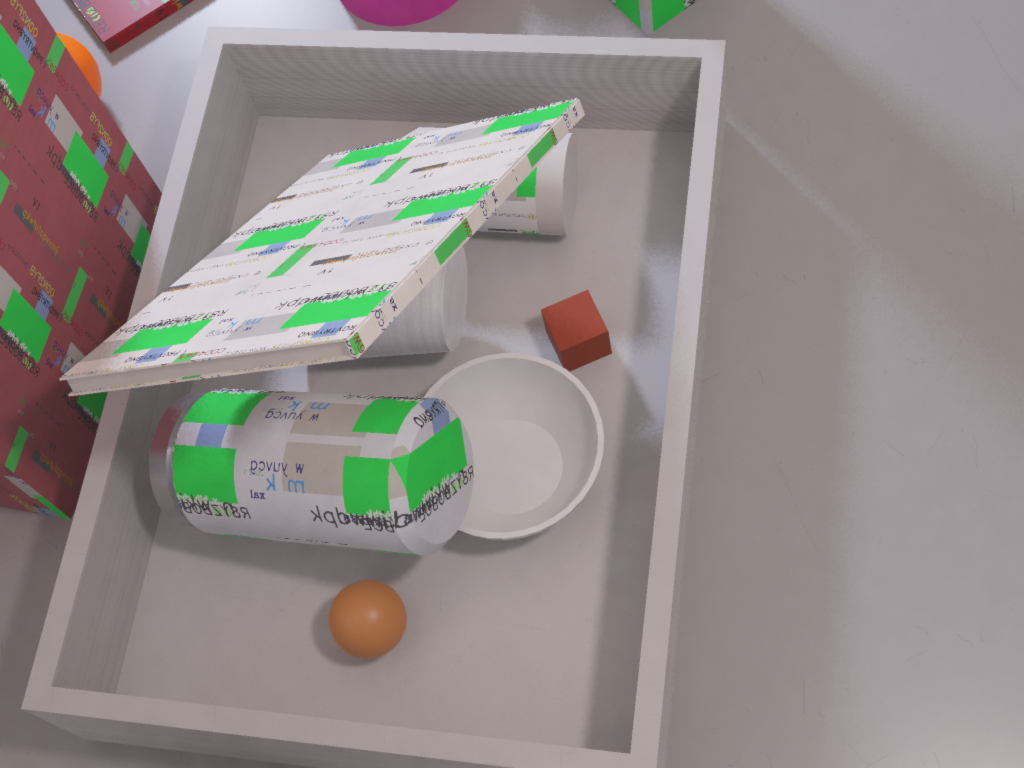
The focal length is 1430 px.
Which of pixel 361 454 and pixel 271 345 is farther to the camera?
pixel 361 454

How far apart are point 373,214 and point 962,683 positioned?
1.194ft

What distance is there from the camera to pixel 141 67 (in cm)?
92.8

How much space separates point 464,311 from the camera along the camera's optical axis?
79.8cm

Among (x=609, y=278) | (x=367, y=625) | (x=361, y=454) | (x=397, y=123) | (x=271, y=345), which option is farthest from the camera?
(x=397, y=123)

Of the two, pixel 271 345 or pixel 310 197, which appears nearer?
pixel 271 345

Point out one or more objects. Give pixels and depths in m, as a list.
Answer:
- cube [576, 331]: 0.771 m
- jar [315, 468]: 0.674 m

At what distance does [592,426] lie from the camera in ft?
2.45

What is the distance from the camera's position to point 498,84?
0.83 m

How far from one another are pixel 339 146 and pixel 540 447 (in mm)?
241

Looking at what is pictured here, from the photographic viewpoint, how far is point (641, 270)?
813 millimetres

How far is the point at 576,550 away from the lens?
29.49 inches

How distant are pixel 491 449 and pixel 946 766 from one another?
27.9 cm

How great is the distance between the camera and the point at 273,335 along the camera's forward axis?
1.900 feet

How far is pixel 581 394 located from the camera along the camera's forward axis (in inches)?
29.42

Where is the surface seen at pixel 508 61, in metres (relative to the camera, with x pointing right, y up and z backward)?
(-0.002, 0.182, -0.809)

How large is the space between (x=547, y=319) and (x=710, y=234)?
3.88 inches

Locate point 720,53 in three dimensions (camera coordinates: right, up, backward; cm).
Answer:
(11.4, 18.0, -78.1)
